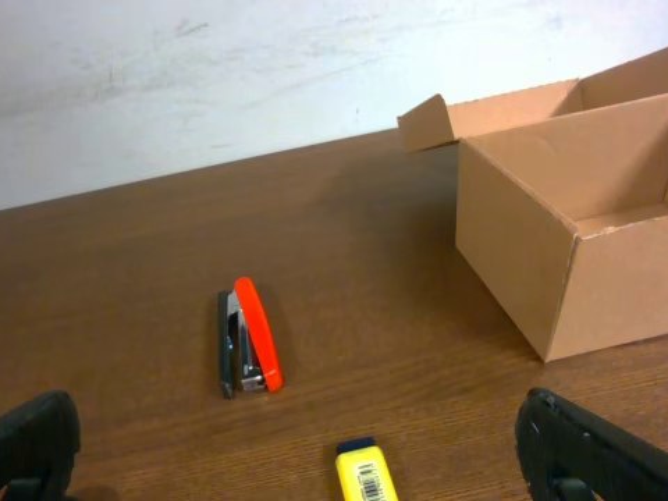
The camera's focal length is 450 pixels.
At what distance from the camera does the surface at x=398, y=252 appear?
About 402 millimetres

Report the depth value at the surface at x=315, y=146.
About 615 millimetres

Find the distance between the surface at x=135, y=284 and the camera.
About 409 millimetres

